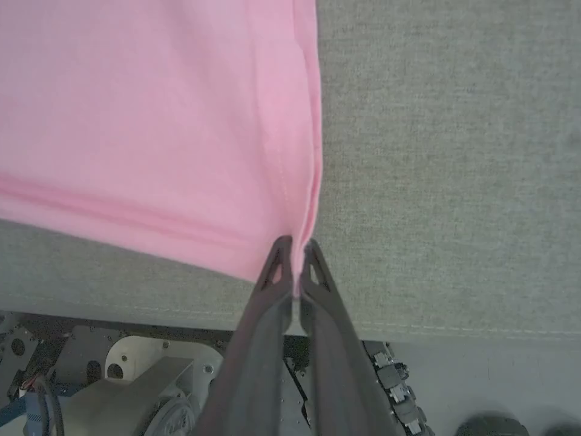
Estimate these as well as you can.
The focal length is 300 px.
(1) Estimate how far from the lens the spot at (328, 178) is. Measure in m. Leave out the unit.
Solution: 0.127
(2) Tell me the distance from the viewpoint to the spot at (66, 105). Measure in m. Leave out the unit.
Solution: 0.126
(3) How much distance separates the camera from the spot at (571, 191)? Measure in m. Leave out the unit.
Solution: 0.118
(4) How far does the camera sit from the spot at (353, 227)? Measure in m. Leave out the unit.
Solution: 0.129
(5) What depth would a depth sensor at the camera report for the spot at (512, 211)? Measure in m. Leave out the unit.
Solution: 0.121
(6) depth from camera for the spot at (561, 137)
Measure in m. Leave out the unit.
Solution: 0.116
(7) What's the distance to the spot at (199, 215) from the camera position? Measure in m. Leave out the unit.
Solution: 0.128
